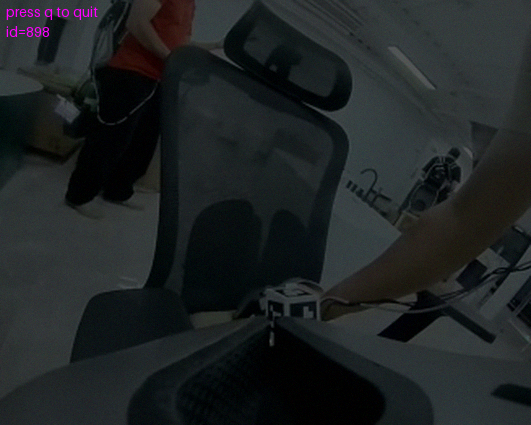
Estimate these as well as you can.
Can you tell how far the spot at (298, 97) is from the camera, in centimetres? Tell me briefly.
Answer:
About 55.7 centimetres.
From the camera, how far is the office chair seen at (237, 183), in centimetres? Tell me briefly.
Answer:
Depth: 51.4 centimetres.
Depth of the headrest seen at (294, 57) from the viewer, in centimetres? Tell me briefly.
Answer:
Looks like 49.4 centimetres.
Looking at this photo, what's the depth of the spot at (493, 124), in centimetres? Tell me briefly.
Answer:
323.3 centimetres from the camera.
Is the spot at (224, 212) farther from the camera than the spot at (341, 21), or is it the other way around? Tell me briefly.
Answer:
The spot at (341, 21) is farther.
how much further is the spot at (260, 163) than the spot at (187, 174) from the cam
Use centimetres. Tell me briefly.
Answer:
By about 7.8 centimetres.
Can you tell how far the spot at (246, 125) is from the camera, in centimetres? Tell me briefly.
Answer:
I'd say 49.6 centimetres.
